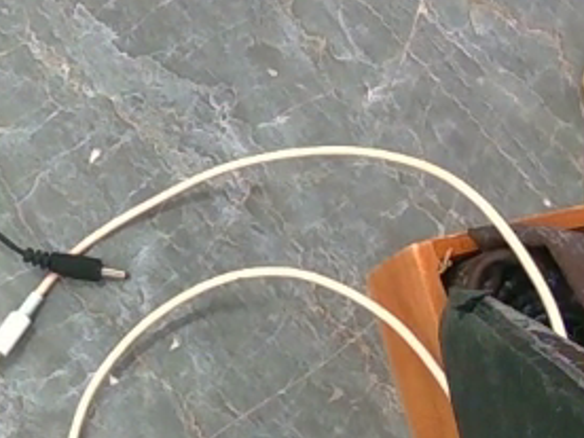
Quick one: depth of point [453, 5]?
14.6 inches
How far is point [216, 178] away from point [263, 276]?
1.5 inches
Please tell me the depth of point [322, 30] as seen from the camera.
14.0 inches
What distance separates point [525, 333] from the camera?
4.9 inches
